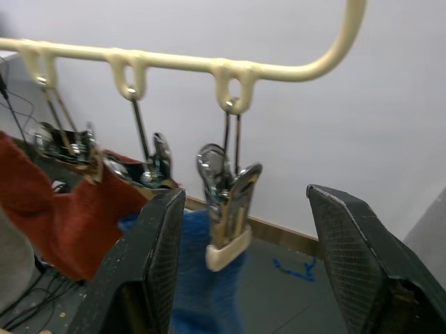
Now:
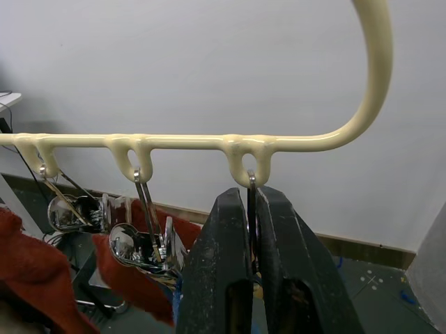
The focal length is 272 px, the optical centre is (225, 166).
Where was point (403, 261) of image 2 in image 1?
hidden
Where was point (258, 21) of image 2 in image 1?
[270, 13]
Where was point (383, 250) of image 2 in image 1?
hidden
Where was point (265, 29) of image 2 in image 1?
[276, 22]
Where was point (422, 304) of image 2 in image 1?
hidden
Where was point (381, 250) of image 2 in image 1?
hidden
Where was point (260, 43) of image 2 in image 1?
[270, 35]
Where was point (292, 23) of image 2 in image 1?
[303, 20]
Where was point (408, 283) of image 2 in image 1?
hidden
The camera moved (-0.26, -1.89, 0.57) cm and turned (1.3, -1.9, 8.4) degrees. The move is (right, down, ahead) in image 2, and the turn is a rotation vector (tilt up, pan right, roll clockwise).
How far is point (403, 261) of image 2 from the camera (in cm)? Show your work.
Same point in image 1: hidden, so can't triangulate
Depth ≈ 92.2 cm
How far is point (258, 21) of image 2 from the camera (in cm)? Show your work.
Same point in image 1: (270, 13)
Lens distortion: small
Corrected for the turn = (270, 13) rotated by (-1.3, 1.9, -8.4) degrees = (256, 15)
Shift in y = 15 - 21 = -6 px, too small to triangulate
Depth ≈ 63.9 cm
